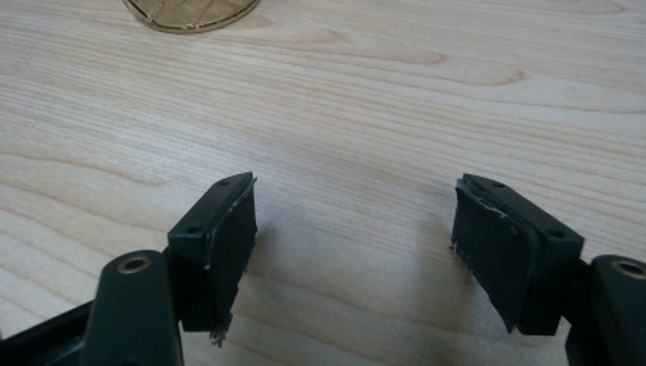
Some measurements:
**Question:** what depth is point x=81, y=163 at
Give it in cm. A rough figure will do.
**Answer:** 12 centimetres

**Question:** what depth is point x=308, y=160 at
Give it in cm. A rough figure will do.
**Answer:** 12 centimetres

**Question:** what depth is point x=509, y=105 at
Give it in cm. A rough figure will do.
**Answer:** 13 centimetres

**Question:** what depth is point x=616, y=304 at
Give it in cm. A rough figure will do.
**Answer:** 5 centimetres

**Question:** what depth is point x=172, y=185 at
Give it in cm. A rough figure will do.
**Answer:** 12 centimetres

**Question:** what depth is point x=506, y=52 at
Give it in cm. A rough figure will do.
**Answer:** 15 centimetres

